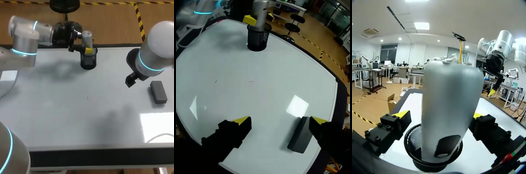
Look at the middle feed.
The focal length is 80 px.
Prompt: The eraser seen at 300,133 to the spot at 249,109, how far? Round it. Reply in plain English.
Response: 16 cm

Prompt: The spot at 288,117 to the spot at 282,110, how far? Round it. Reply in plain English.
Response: 3 cm

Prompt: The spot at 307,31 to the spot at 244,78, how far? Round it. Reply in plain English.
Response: 286 cm

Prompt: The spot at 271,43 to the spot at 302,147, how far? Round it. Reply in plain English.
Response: 41 cm

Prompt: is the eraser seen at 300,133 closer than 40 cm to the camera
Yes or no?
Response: Yes

